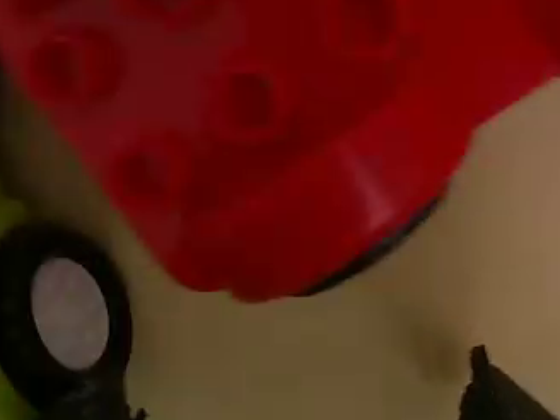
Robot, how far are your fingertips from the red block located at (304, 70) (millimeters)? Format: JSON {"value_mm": 49}
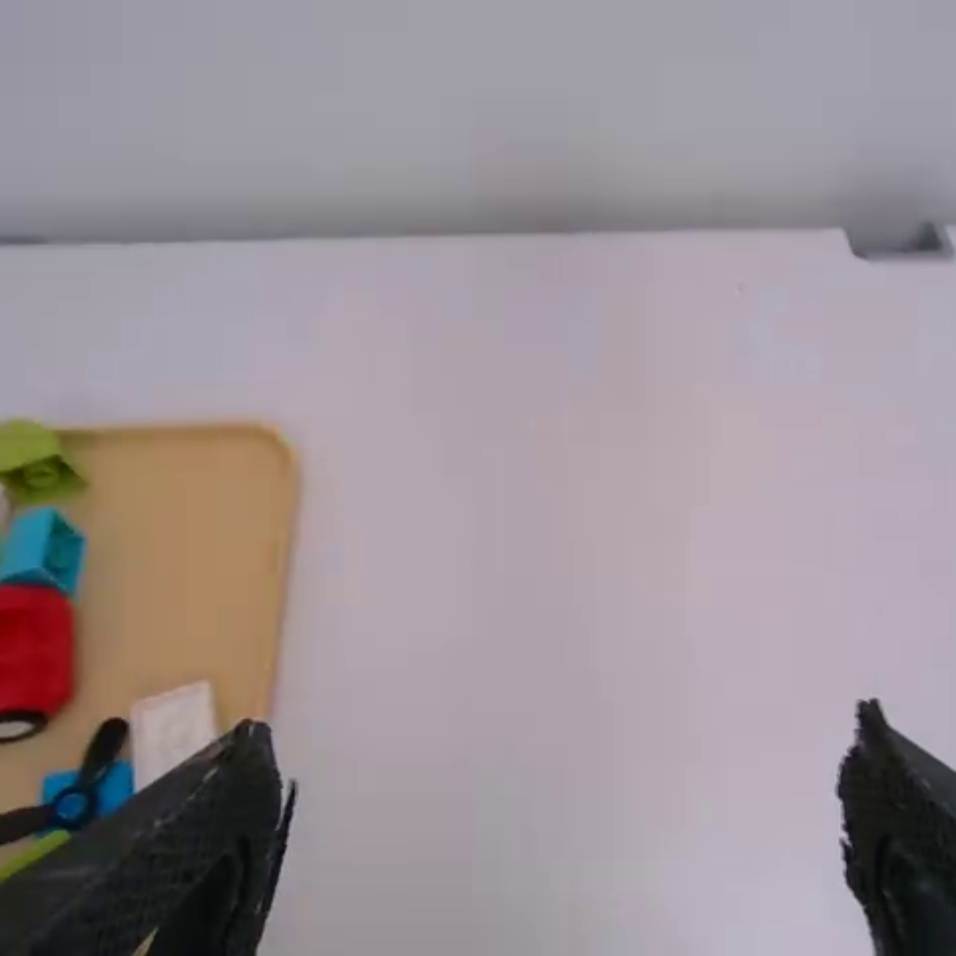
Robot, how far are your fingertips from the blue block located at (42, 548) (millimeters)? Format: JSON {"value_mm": 333}
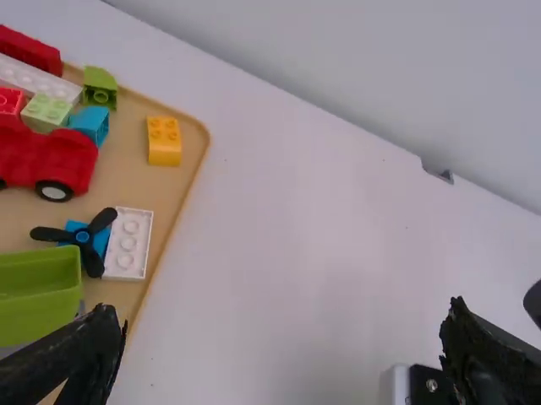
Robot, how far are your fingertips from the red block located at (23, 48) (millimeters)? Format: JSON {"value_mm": 380}
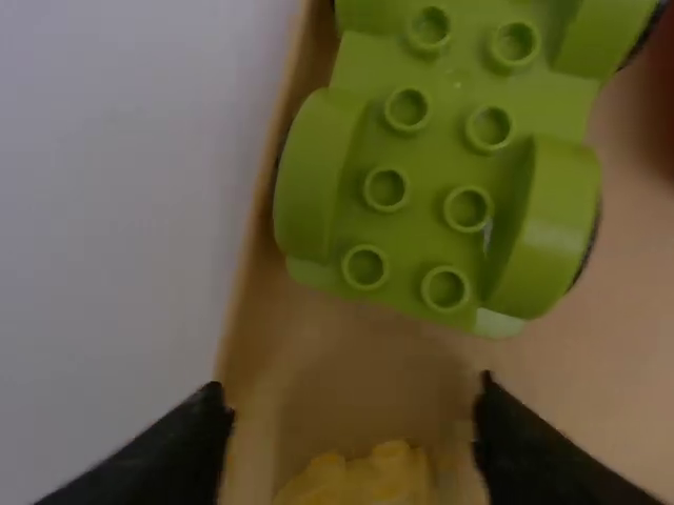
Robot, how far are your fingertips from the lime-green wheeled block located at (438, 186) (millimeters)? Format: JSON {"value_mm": 53}
